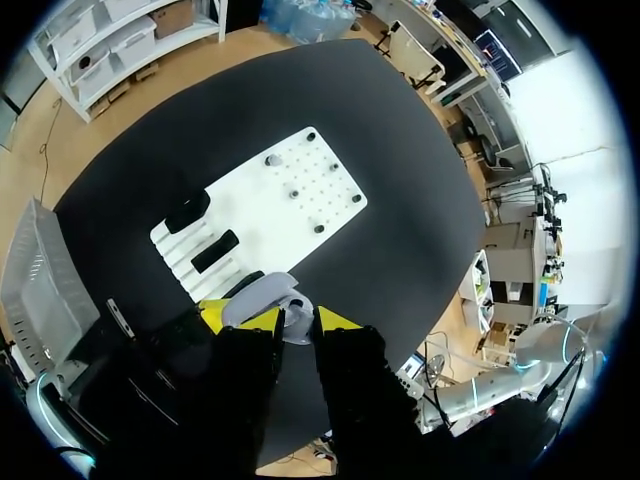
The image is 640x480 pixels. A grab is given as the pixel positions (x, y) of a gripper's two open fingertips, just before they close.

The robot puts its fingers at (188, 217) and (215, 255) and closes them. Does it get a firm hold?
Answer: No

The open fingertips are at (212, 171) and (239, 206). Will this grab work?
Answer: No

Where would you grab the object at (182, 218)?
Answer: [[182, 199], [199, 229]]

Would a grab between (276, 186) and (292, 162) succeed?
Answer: No

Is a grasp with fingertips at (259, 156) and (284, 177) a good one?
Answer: Yes

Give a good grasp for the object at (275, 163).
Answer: [[253, 154], [293, 176]]

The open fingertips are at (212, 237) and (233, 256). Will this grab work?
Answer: Yes

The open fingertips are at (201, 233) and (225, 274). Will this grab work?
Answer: Yes

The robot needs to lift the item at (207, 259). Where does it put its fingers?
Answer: [[206, 238], [226, 265]]

